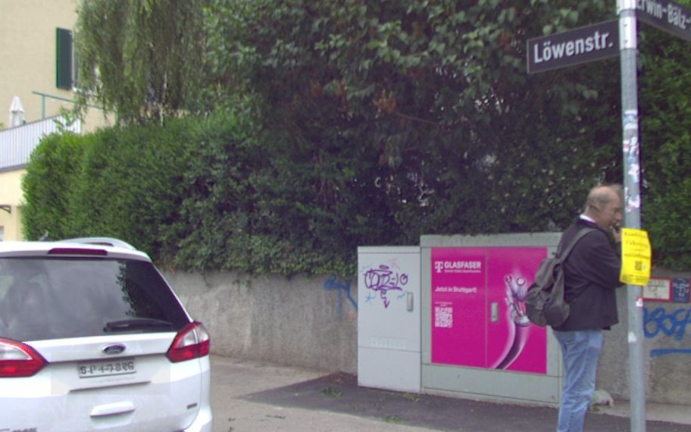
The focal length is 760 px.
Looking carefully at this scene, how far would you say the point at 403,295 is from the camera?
24.4 ft

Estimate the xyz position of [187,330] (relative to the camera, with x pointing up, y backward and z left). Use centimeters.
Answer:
(-67, -450, 95)

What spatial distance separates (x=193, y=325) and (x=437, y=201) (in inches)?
167

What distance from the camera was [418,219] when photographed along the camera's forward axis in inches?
295

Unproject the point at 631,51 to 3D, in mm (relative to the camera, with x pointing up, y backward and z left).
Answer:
(867, -4212, -1561)

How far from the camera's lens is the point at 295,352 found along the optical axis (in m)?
9.05

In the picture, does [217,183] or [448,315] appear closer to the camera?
[448,315]

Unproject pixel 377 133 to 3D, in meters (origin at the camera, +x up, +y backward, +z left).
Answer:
(0.82, -7.85, -0.33)

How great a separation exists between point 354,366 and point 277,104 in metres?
2.91

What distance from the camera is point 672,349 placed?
6513 millimetres

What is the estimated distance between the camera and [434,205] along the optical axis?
7.92 meters

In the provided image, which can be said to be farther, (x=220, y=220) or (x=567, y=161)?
(x=220, y=220)

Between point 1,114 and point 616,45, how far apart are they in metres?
19.8

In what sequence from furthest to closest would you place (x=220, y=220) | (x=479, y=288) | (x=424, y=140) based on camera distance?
1. (x=220, y=220)
2. (x=424, y=140)
3. (x=479, y=288)

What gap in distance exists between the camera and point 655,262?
13.5ft

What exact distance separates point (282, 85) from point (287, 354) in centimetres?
322

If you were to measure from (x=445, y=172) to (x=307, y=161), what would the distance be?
233 cm

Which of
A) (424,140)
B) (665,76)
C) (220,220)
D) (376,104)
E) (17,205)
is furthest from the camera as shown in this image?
(17,205)

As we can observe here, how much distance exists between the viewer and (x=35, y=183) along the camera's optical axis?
532 inches

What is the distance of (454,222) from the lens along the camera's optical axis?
23.6 feet

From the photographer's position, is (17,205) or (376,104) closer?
(376,104)

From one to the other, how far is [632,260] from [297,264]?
4.72 metres

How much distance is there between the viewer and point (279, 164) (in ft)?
28.7
